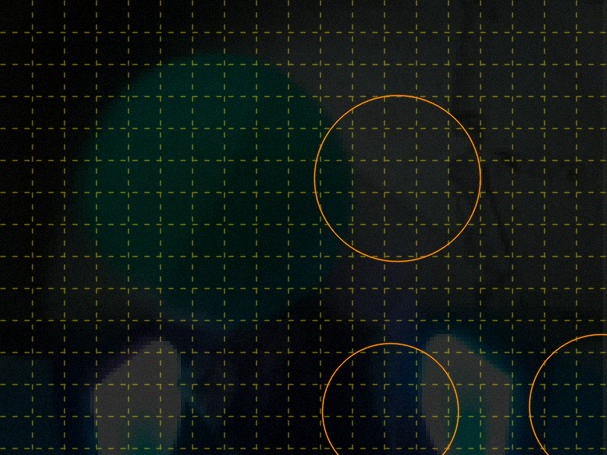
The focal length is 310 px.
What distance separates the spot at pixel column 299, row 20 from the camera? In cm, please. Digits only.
6.8

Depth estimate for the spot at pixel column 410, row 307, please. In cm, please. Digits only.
6.8

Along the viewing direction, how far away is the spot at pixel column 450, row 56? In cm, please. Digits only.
6.5

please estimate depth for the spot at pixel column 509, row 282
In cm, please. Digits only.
6.6

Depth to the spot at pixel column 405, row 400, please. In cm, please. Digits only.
6.9

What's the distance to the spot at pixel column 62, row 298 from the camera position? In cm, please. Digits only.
7.8

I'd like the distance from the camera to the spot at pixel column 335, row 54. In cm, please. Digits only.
6.8

